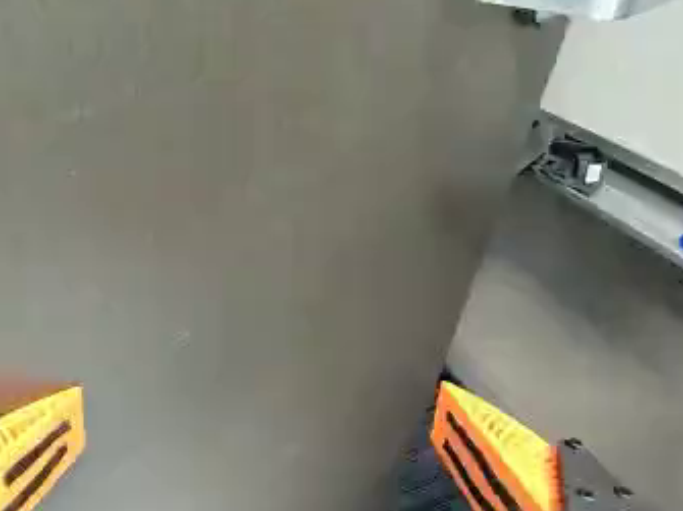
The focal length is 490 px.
far object the spot at pixel (671, 35) vs the spot at pixel (549, 206) = spot at pixel (549, 206)
the spot at pixel (508, 269) observed depth (inches) = 45.8
the spot at pixel (643, 286) distance from viewpoint (inches) = 35.8
depth to the spot at pixel (631, 110) (inches) = 29.5
farther from lens, the spot at pixel (651, 334) or the spot at pixel (529, 479) = spot at pixel (651, 334)
the spot at pixel (651, 334) → the spot at pixel (631, 110) length (inches) = 14.9
